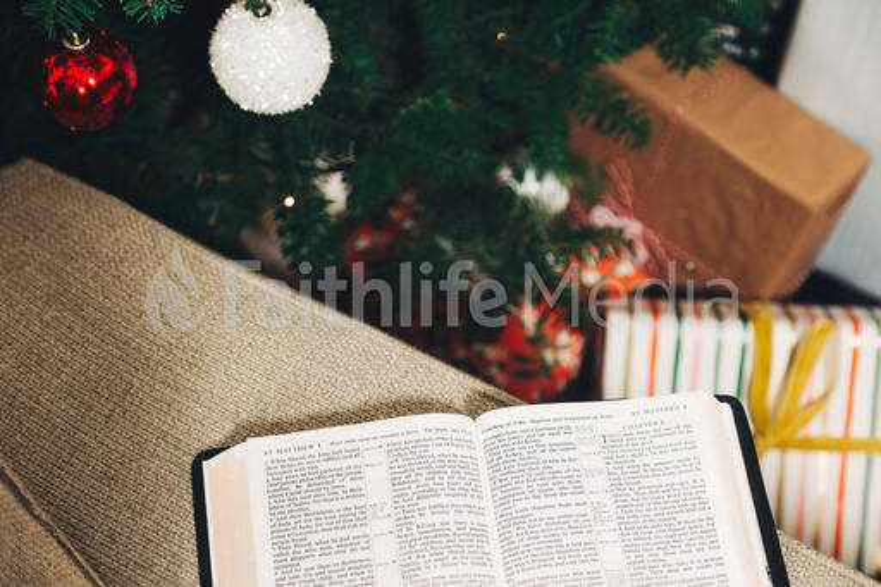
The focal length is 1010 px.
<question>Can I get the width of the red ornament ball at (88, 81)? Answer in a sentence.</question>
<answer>My estimate is 6.0 cm.</answer>
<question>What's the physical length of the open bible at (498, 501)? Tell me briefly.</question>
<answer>Around 34.8 cm, longest side.</answer>
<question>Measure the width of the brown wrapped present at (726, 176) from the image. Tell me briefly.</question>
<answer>24.3 cm, roughly.</answer>
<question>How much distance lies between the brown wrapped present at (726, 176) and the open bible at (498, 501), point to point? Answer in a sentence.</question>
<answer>It's about 42.5 cm.</answer>
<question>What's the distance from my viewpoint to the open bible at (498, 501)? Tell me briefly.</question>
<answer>Around 62.5 cm.</answer>
